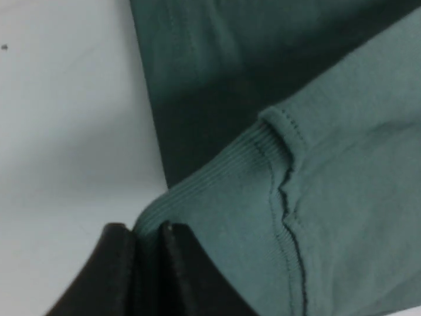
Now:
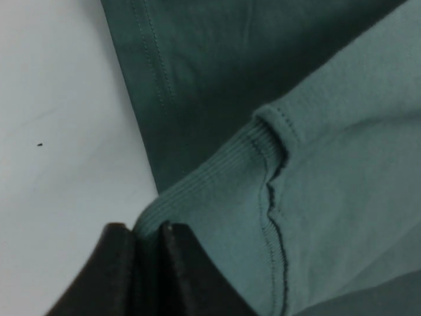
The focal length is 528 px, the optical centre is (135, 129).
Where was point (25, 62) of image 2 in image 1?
out of view
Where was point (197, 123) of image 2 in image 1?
[208, 36]
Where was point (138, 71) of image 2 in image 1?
out of view
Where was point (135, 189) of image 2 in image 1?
[124, 111]
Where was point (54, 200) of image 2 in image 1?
[25, 116]
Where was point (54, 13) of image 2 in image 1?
out of view
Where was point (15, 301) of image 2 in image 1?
out of view
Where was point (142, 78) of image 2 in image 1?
out of view
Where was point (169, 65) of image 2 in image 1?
out of view
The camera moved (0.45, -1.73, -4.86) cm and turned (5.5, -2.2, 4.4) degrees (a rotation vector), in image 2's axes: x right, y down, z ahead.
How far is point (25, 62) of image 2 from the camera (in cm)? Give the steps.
Match in image 1: out of view, so can't triangulate
Estimated depth ≈ 26.8 cm
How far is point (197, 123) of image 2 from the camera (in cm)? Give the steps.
Match in image 1: (208, 36)
Lens distortion: small
Without the rotation = (208, 36) rotated by (-5.5, 2.2, -4.4) degrees = (222, 81)
Shift in y = 81 − 123 = -42 px
Pixels from centre = 81 − 129 = -48 px
Depth = (focal length × move down − pixels from centre × move ahead) ÷ shift = (528 × (-1.73) − (-48) × (-4.86)) ÷ (-42) = (-913.44 − 233.28) ÷ (-42) = -1146.72 ÷ (-42) = 27.3 cm
